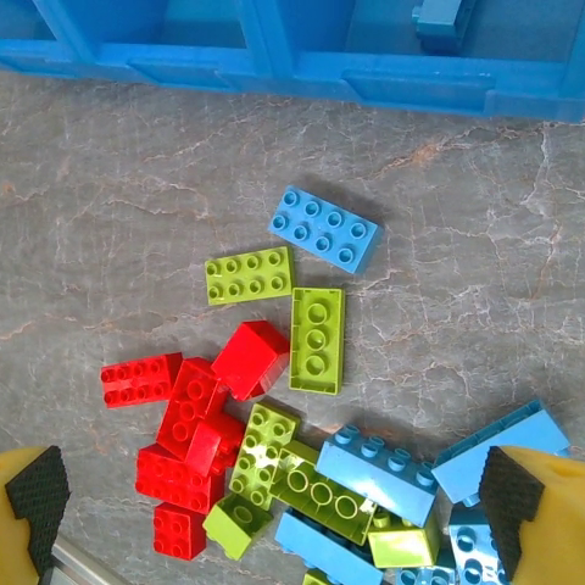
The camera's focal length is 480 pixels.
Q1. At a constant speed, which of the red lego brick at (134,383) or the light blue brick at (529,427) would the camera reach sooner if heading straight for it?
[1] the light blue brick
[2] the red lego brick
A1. 1

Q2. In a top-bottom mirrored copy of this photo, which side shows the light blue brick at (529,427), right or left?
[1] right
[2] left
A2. 1

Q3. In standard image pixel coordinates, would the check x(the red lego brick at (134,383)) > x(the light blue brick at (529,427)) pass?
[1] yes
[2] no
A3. 2

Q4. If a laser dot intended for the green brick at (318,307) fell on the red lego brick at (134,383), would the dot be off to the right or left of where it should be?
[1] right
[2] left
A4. 2

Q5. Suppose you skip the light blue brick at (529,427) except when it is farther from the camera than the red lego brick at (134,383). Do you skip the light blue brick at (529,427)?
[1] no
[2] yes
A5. 2

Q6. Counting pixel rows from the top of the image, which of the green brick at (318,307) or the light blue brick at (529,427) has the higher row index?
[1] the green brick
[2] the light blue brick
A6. 2

